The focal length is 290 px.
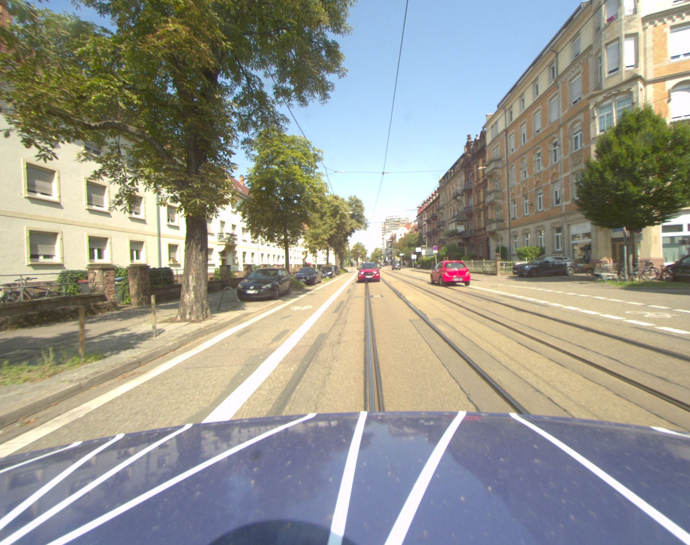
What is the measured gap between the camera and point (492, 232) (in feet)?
121

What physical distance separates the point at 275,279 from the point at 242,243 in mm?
24039

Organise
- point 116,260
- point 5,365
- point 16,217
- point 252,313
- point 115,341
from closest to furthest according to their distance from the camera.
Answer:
point 5,365, point 115,341, point 252,313, point 16,217, point 116,260

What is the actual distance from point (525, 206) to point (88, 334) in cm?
3502

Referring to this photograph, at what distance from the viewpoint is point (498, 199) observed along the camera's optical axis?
34062 mm

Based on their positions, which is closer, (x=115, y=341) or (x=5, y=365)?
(x=5, y=365)

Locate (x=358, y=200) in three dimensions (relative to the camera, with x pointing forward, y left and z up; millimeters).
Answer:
(48706, -2425, 12190)

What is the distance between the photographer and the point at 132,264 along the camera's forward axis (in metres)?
19.4

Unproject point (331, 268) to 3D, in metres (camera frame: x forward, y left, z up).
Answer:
(36.12, 1.55, 0.46)

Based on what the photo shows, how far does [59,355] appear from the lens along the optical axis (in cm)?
609

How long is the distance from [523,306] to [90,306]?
14037mm

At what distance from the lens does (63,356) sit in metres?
6.05

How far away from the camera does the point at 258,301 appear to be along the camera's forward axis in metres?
14.1

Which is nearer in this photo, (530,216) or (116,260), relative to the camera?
(116,260)

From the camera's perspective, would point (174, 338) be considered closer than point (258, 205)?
Yes

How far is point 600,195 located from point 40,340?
2233 centimetres

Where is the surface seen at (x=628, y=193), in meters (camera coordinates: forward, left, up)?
(13.18, -13.85, 3.86)

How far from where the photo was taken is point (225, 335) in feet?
24.9

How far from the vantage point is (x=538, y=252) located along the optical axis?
920 inches

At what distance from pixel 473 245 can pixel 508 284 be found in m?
30.2

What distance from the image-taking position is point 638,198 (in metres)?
13.1

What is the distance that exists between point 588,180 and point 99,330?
21.6 meters

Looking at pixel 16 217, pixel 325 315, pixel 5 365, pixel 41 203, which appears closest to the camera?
pixel 5 365
